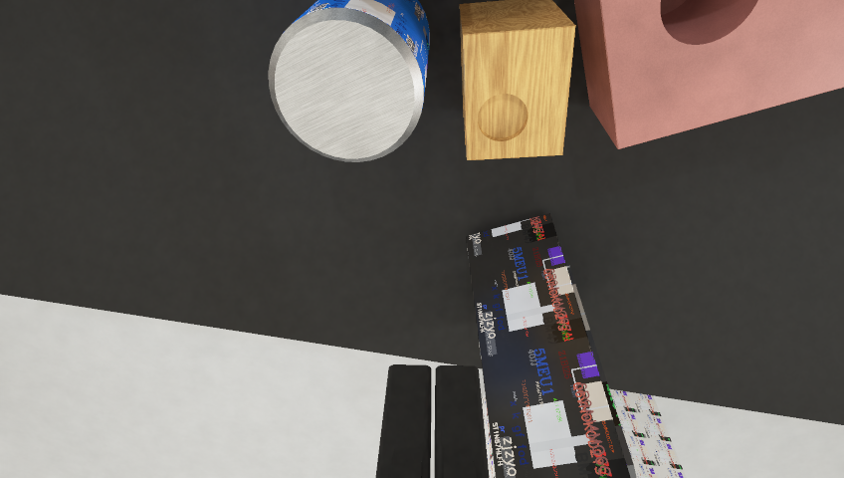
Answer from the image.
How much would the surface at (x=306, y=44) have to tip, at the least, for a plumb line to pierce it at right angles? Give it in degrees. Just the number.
0
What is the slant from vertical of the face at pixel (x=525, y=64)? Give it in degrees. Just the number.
90
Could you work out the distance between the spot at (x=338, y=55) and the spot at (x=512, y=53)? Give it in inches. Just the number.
3.5
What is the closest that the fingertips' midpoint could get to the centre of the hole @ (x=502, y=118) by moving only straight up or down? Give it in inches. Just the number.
1.4
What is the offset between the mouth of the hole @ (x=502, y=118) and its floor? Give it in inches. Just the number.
0.2
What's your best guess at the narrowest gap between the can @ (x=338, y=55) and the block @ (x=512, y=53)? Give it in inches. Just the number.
0.8
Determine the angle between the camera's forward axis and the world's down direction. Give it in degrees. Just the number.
37
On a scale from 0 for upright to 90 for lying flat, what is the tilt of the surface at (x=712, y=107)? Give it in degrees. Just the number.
90
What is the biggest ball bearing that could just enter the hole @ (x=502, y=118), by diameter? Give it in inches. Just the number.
1.1
